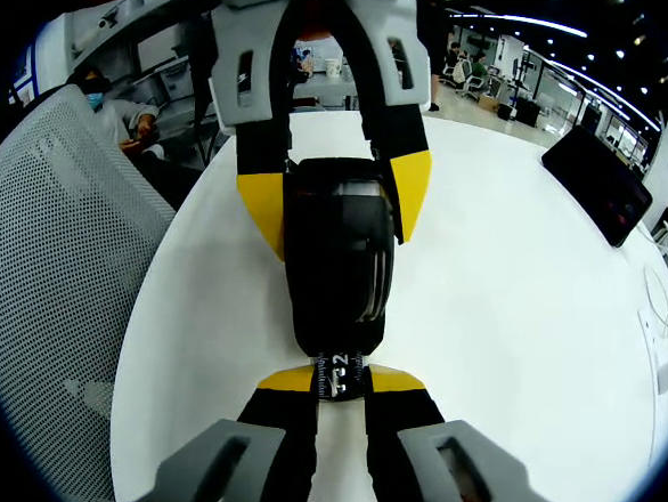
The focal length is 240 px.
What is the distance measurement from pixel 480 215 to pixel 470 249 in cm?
5.4

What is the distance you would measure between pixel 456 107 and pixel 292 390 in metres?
4.053

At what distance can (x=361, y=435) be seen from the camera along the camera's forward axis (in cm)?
9.8

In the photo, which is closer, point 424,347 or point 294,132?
point 424,347

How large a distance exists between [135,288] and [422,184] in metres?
0.245

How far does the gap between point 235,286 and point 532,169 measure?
0.459 meters

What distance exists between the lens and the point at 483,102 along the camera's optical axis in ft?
10.186

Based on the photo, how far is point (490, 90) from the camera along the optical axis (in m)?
3.109

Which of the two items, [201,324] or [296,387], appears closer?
[296,387]

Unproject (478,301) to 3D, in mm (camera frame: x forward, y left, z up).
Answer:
(147, -102, -36)

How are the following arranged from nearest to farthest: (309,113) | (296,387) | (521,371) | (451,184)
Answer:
1. (296,387)
2. (521,371)
3. (451,184)
4. (309,113)

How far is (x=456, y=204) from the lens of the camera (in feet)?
0.703

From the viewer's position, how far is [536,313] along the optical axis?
0.446 feet

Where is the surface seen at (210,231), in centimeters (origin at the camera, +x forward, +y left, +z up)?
(19.2, 10.8, 1.8)

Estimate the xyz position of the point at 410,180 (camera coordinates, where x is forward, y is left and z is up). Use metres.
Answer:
(0.102, -0.034, 0.032)

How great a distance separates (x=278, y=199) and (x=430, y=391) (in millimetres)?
128

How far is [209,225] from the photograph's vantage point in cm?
19.7

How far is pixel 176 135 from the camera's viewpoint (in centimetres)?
114.3

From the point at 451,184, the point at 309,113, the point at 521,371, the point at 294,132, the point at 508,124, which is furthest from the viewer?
the point at 508,124

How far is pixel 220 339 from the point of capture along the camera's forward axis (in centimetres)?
13.2

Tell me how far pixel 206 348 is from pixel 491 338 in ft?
0.604

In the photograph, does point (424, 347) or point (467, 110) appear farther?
point (467, 110)

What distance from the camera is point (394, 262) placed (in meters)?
0.170
